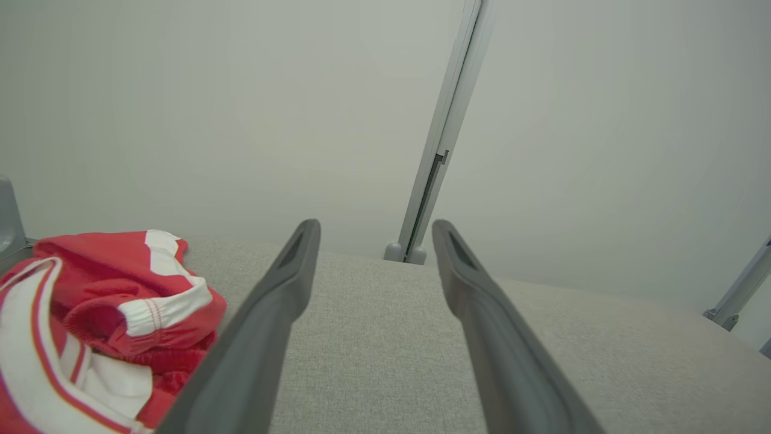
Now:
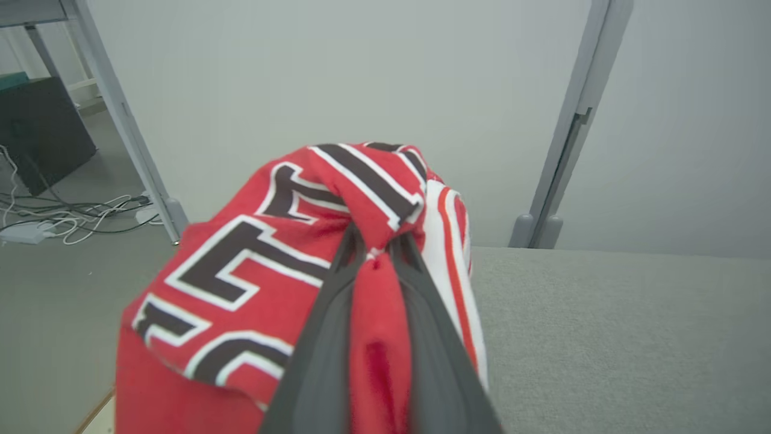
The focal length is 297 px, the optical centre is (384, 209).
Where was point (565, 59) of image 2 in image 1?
[427, 106]
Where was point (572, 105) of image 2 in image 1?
[433, 147]
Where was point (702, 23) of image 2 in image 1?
[529, 97]
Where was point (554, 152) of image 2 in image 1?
[419, 186]
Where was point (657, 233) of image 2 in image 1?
[504, 272]
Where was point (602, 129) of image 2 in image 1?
[457, 172]
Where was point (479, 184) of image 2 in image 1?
[353, 207]
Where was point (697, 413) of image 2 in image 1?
[470, 389]
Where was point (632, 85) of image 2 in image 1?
[479, 137]
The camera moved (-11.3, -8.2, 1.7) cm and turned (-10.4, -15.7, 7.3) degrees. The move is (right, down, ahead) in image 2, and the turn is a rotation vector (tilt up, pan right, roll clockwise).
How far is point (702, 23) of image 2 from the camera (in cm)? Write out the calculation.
In image 1: (529, 97)
Lens distortion: too large to triangulate
Estimated depth ~ 47.8 cm
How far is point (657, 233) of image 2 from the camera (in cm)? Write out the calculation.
In image 1: (504, 272)
Lens distortion: too large to triangulate
Estimated depth ~ 72.0 cm
